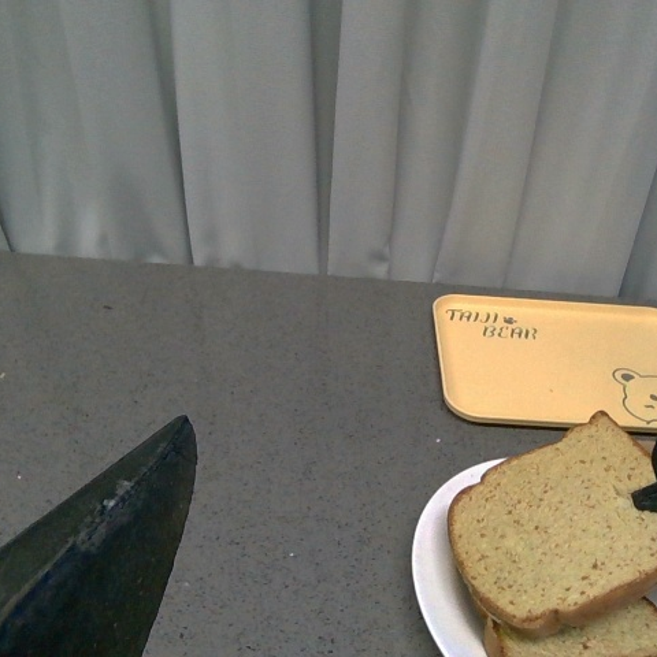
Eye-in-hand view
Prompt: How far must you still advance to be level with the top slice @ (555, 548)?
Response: 0.138 metres

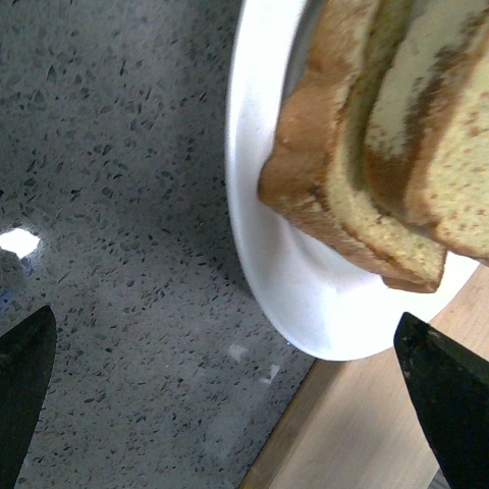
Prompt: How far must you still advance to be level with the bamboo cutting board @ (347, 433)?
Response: 0.064 metres

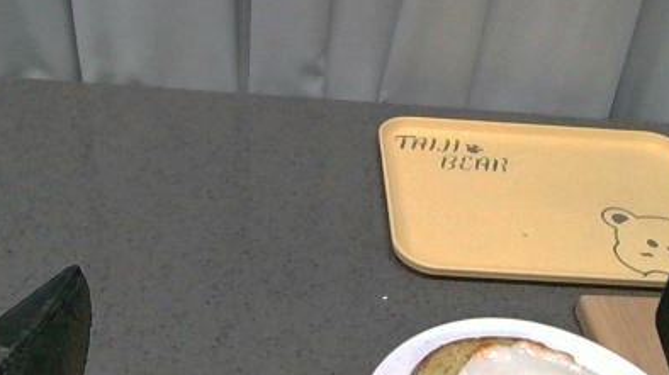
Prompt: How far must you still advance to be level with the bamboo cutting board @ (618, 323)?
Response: 0.273 metres

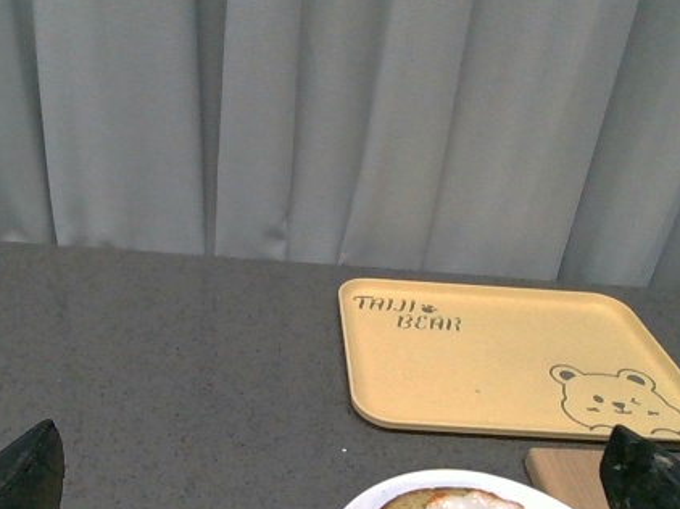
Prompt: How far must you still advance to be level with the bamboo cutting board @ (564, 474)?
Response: 0.272 metres

